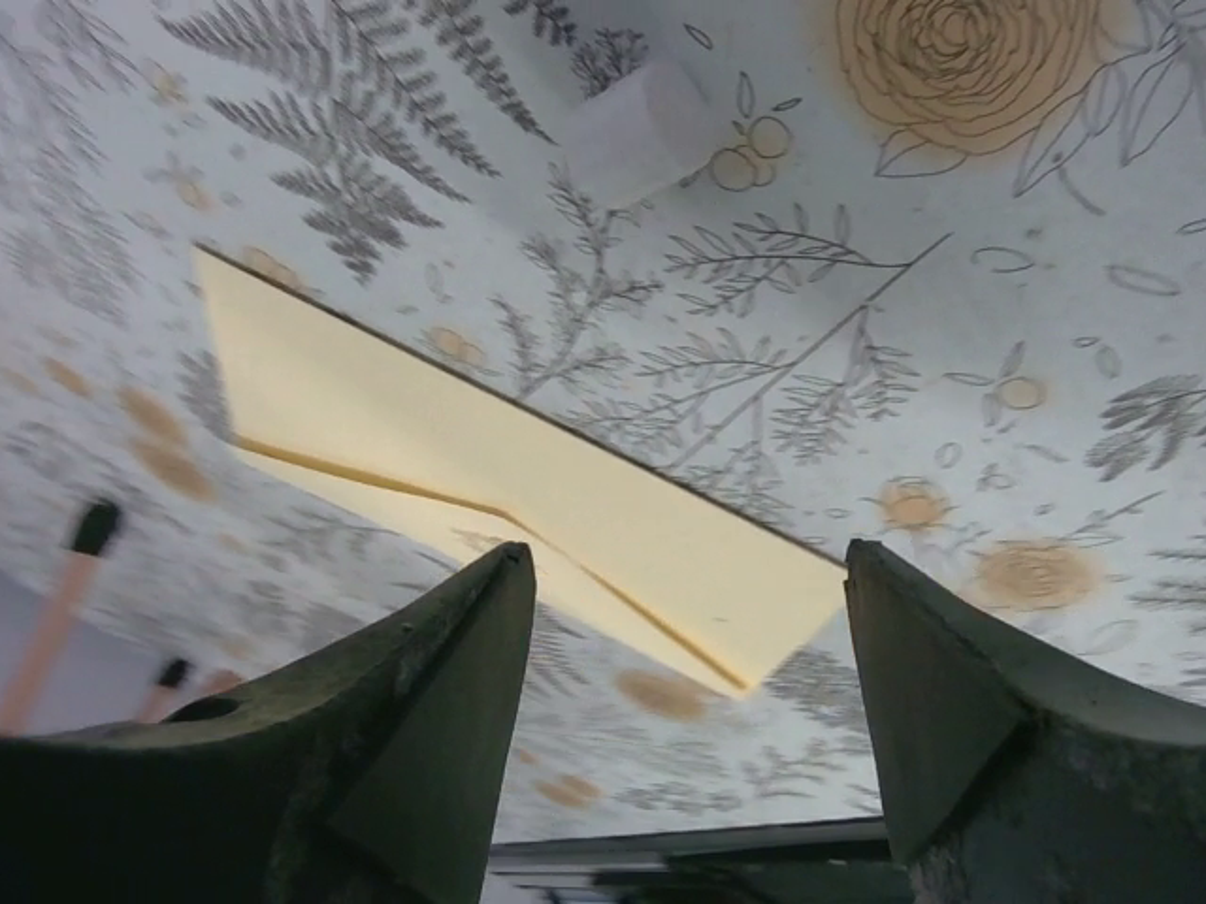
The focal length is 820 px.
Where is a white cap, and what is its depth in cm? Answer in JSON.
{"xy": [628, 164], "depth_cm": 16.3}
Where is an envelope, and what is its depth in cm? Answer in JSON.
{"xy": [360, 422], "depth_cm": 26.8}
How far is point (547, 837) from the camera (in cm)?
61.9
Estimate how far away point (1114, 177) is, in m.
0.136
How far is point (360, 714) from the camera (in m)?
0.075
